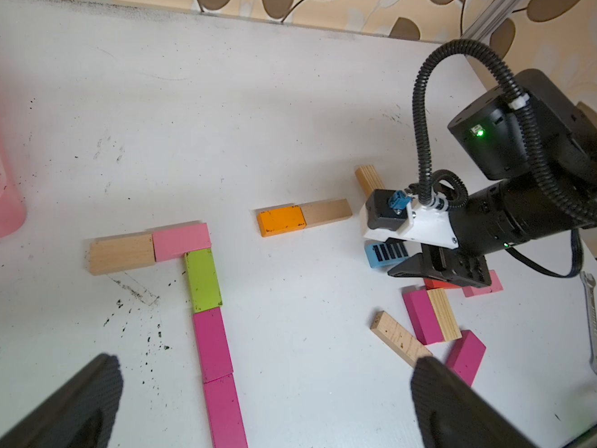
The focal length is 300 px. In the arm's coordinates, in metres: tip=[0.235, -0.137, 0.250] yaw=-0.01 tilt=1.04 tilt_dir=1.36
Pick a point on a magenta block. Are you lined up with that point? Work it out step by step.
Magenta block: at (212, 345)
Spot straight below the gripper: (192, 386)
Offset right in the image ≈ 0.014 m
Offset up in the image ≈ 0.032 m
Image right, in the arm's axes = (cos(yaw), sin(yaw)) = (cos(-0.01), sin(-0.01)) = (1.000, -0.010)
Image up, in the arm's axes = (-sin(yaw), cos(yaw)) = (0.010, 1.000)
Move = offset right × image right + offset up × image up = 0.014 × (1.000, -0.010) + 0.032 × (0.010, 1.000) = (0.014, 0.032) m
New position = tip + move = (0.235, -0.137) + (0.014, 0.032) = (0.249, -0.105) m
Length of the move = √(0.014² + 0.032²) = 0.035 m
Lined up (within 0.02 m)? 0.035 ≥ 0.02, so no
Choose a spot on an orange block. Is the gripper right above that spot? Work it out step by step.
Orange block: at (281, 220)
Spot straight below the gripper: (192, 386)
Offset right in the image ≈ 0.087 m
Offset up in the image ≈ 0.168 m
Image right, in the arm's axes = (cos(yaw), sin(yaw)) = (cos(-0.01), sin(-0.01)) = (1.000, -0.010)
Image up, in the arm's axes = (-sin(yaw), cos(yaw)) = (0.010, 1.000)
Move = offset right × image right + offset up × image up = 0.087 × (1.000, -0.010) + 0.168 × (0.010, 1.000) = (0.089, 0.167) m
New position = tip + move = (0.235, -0.137) + (0.089, 0.167) = (0.324, 0.030) m
Length of the move = √(0.089² + 0.167²) = 0.189 m
Lined up (within 0.02 m)? 0.189 ≥ 0.02, so no
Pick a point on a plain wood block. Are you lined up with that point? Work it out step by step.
Plain wood block: at (117, 253)
Spot straight below the gripper: (192, 386)
Offset right in the image ≈ -0.089 m
Offset up in the image ≈ 0.109 m
Image right, in the arm's axes = (cos(yaw), sin(yaw)) = (cos(-0.01), sin(-0.01)) = (1.000, -0.010)
Image up, in the arm's axes = (-sin(yaw), cos(yaw)) = (0.010, 1.000)
Move = offset right × image right + offset up × image up = -0.089 × (1.000, -0.010) + 0.109 × (0.010, 1.000) = (-0.088, 0.110) m
New position = tip + move = (0.235, -0.137) + (-0.088, 0.110) = (0.147, -0.027) m
Length of the move = √((-0.088)² + 0.110²) = 0.141 m
Lined up (within 0.02 m)? 0.141 ≥ 0.02, so no
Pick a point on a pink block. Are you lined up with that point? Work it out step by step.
Pink block: at (182, 239)
Spot straight below the gripper: (192, 386)
Offset right in the image ≈ -0.028 m
Offset up in the image ≈ 0.130 m
Image right, in the arm's axes = (cos(yaw), sin(yaw)) = (cos(-0.01), sin(-0.01)) = (1.000, -0.010)
Image up, in the arm's axes = (-sin(yaw), cos(yaw)) = (0.010, 1.000)
Move = offset right × image right + offset up × image up = -0.028 × (1.000, -0.010) + 0.130 × (0.010, 1.000) = (-0.027, 0.130) m
New position = tip + move = (0.235, -0.137) + (-0.027, 0.130) = (0.208, -0.007) m
Length of the move = √((-0.027)² + 0.130²) = 0.133 m
Lined up (within 0.02 m)? 0.133 ≥ 0.02, so no
